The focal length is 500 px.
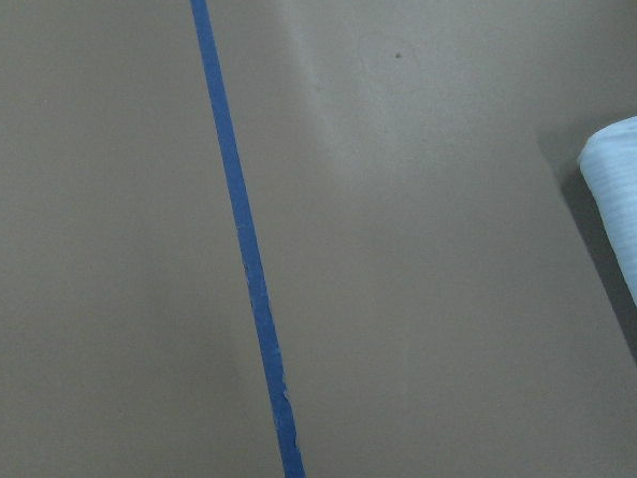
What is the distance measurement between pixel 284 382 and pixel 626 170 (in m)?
0.234

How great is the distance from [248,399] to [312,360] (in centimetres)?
3.9

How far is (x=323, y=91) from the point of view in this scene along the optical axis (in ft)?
1.046

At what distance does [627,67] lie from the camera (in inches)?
13.54

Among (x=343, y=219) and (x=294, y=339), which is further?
(x=343, y=219)

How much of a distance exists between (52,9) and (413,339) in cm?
30.5

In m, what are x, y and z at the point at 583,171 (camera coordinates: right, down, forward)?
(0.161, -0.041, 0.304)

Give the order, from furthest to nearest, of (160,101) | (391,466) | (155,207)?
1. (160,101)
2. (155,207)
3. (391,466)

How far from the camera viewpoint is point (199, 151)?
0.299 meters

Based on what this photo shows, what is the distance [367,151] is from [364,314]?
100 millimetres

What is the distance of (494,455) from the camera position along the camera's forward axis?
10.22 inches

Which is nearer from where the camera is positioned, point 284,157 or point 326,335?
point 326,335

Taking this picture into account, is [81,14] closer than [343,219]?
No

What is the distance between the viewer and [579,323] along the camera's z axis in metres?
0.285

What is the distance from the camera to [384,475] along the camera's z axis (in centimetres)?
25.3

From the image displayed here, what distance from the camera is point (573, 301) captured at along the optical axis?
28.9 cm

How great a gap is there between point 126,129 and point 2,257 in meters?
0.099

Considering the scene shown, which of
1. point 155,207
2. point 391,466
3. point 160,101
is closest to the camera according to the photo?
point 391,466

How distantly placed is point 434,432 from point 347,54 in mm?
237

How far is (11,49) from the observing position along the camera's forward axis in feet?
1.019

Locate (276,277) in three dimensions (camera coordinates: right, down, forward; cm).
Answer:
(-2.3, 2.2, 28.0)

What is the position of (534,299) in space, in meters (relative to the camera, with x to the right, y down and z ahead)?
(0.124, 0.035, 0.288)

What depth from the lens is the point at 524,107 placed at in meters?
0.327
